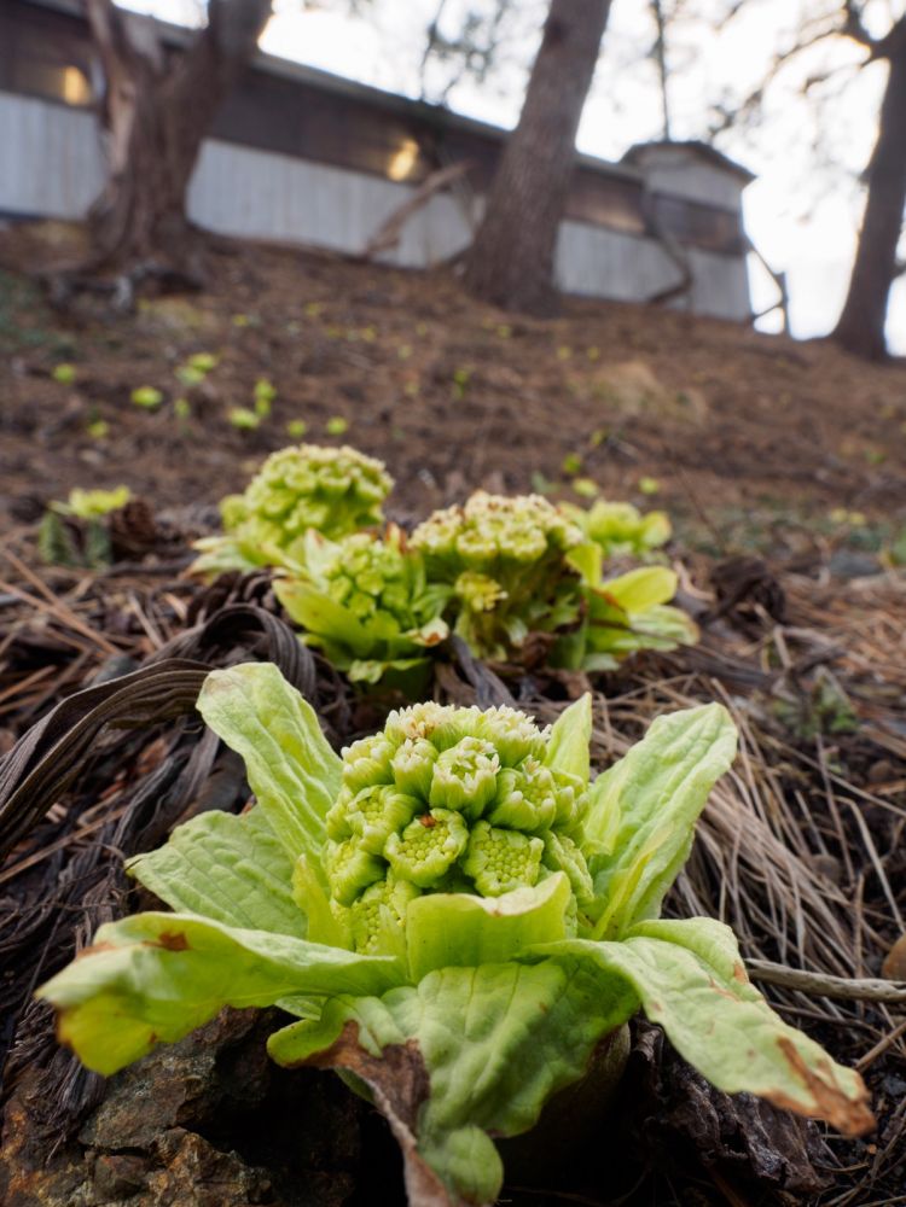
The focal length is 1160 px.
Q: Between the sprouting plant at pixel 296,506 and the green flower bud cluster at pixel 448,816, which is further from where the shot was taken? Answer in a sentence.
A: It's the sprouting plant.
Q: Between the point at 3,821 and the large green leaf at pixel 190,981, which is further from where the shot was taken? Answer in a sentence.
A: It's the point at 3,821.
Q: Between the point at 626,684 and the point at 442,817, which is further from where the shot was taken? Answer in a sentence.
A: It's the point at 626,684.
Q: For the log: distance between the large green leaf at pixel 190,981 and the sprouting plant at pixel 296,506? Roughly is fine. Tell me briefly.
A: Just about 27 cm.
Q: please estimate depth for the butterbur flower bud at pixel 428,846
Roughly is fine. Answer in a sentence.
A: I'd say 23 cm.
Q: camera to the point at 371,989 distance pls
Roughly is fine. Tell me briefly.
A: Looks like 23 cm.
